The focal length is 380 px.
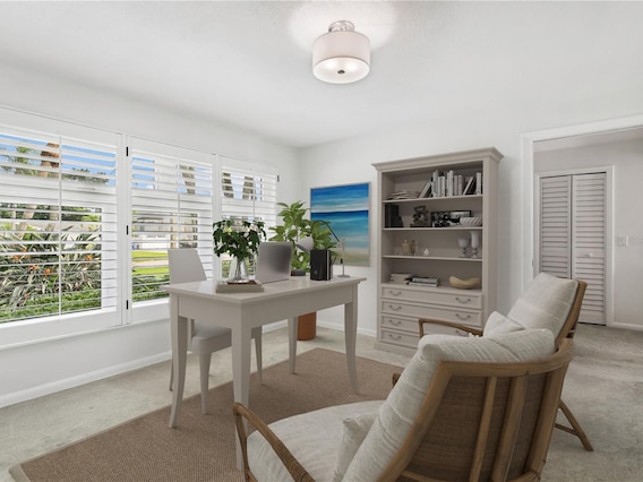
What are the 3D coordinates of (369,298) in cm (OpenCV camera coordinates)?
(62, 74, 488)

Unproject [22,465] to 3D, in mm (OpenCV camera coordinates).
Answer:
(-1614, 1211, 1978)

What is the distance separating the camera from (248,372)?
6.72 feet

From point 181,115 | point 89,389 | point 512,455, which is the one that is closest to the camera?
point 512,455

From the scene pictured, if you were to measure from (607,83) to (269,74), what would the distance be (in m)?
2.86

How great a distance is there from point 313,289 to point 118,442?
58.5 inches

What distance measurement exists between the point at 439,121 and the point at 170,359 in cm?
389

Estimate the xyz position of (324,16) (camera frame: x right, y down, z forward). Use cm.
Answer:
(2, -134, 226)

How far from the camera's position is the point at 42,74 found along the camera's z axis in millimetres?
2945

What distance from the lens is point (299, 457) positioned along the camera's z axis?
1.27 meters

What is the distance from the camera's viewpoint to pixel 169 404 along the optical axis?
2755 millimetres

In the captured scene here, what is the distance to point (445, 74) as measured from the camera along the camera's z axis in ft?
10.2

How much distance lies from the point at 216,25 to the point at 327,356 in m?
3.09

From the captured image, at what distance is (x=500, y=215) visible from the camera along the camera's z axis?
3.96 m

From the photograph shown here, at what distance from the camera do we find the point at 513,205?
3878 mm

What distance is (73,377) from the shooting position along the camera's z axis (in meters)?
3.09

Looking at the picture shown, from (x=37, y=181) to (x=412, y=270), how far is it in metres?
3.78

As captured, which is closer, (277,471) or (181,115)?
(277,471)

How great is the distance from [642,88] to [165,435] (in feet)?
15.0

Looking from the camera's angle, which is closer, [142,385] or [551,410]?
[551,410]

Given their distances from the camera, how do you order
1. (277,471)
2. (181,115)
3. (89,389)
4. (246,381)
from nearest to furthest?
(277,471), (246,381), (89,389), (181,115)

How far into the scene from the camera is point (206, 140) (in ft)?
13.9

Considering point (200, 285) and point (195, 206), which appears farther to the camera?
point (195, 206)
